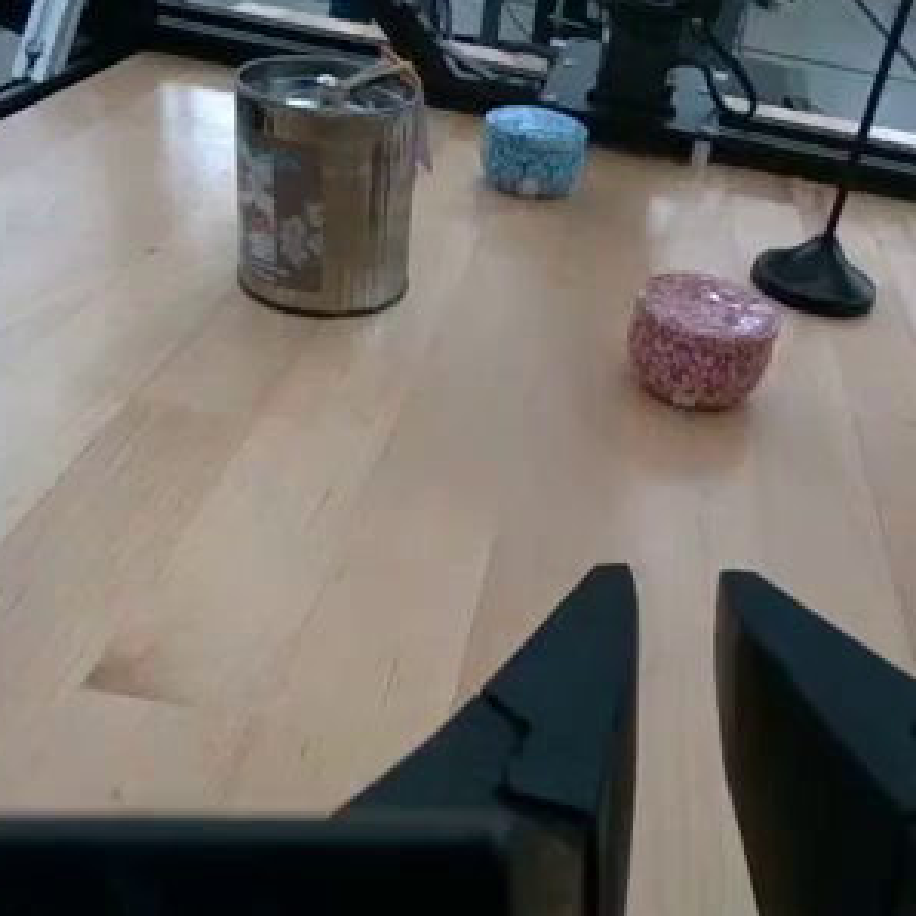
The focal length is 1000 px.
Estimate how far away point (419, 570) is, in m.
0.317
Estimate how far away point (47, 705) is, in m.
0.253
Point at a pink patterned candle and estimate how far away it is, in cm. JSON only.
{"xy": [702, 324], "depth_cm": 40.9}
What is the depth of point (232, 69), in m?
0.705
